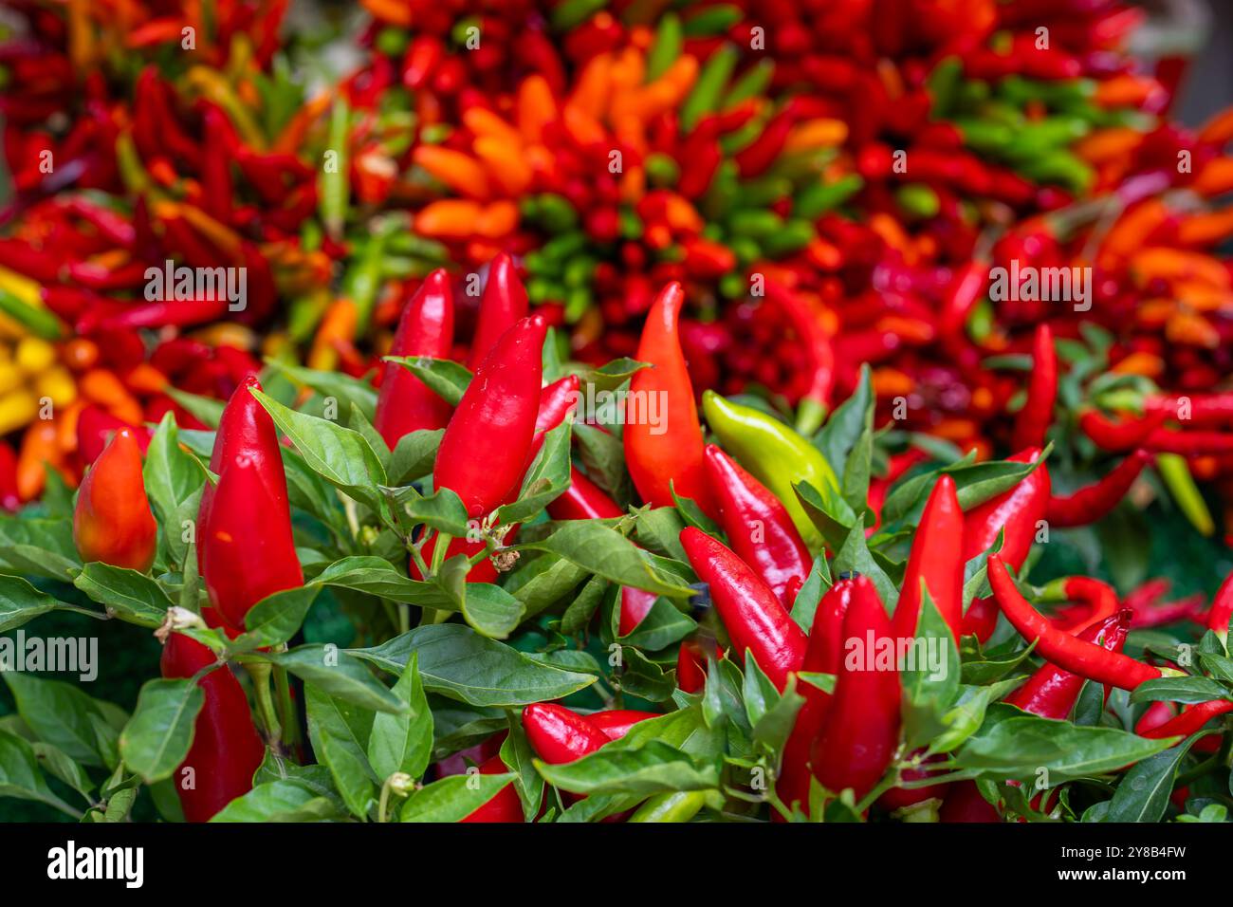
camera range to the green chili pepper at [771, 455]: 39.3 centimeters
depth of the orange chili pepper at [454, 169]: 60.7 centimeters
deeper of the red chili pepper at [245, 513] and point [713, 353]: point [713, 353]
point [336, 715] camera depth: 33.6 centimeters
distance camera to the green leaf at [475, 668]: 33.8 centimeters
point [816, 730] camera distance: 32.8 centimeters
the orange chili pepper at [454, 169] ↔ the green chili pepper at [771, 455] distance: 26.0 centimeters
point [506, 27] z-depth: 63.8 centimeters
